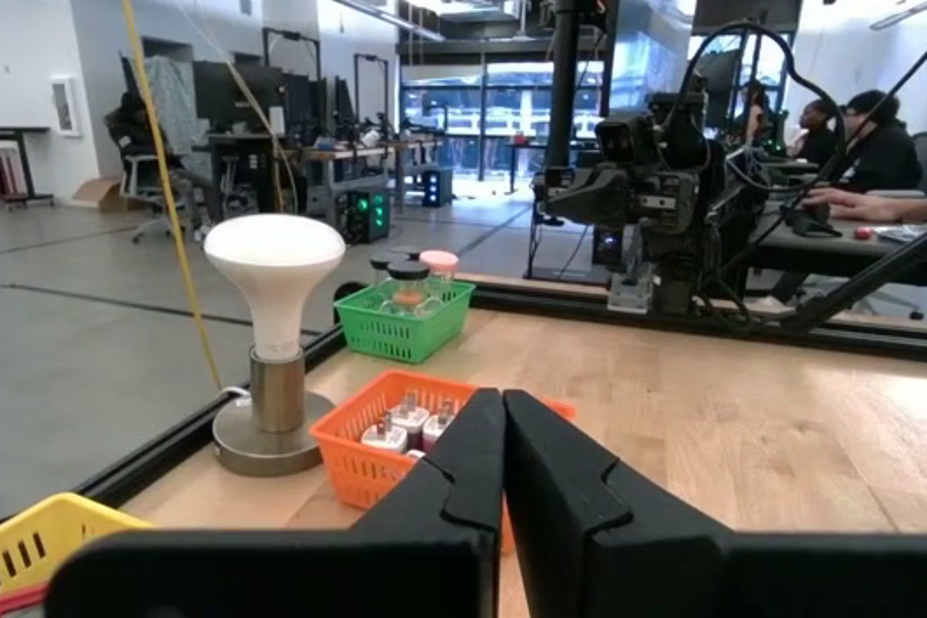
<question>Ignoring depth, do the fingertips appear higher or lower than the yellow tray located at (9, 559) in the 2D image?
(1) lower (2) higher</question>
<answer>2</answer>
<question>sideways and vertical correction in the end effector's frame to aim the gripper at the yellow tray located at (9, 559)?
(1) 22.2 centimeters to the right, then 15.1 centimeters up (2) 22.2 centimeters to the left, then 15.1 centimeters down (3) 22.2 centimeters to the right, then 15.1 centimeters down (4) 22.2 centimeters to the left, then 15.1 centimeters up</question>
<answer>2</answer>
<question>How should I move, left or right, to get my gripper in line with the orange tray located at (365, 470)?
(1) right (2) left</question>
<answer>2</answer>
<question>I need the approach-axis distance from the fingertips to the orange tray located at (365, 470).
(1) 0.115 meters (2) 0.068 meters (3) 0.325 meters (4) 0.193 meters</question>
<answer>4</answer>
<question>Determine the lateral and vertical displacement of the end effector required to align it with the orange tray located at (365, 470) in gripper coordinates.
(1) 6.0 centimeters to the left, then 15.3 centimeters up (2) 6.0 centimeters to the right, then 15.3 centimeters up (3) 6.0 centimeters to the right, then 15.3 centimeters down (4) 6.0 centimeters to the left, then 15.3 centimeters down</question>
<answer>4</answer>
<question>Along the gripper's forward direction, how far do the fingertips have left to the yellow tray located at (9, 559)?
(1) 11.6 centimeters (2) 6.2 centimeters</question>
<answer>1</answer>
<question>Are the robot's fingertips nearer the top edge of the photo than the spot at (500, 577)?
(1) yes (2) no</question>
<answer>1</answer>
